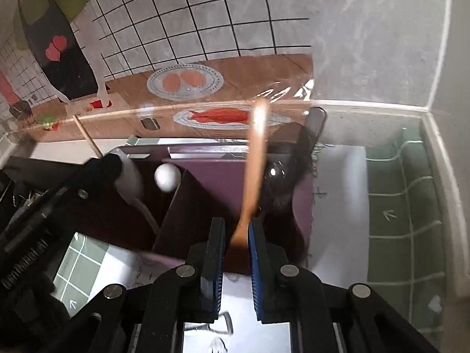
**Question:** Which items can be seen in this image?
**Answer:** The image shows a dark purple container, a wooden utensil, a dark utensil, pale-coloured utensils, an illustrated wall covering, a green surface with pale lines, and the black fingers of a gripper.

**Question:** How much jaw opening does the object near (x=167, y=177) require, in inches? Just the number.
**Answer:** 0.9

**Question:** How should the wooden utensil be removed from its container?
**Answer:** Grip its handle securely and lift it straight upward, taking care not to tip the container or disturb the neighbouring utensils.

**Question:** Range to the object near (x=167, y=177), in inches? Just the number.
**Answer:** 6.8

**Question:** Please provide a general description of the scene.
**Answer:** A gripper with dark fingers is positioned before a dark purple container that holds several utensils. The container stands near a wall covering decorated with a grid pattern and illustrations of food. A green surface with pale lines is visible on either side.

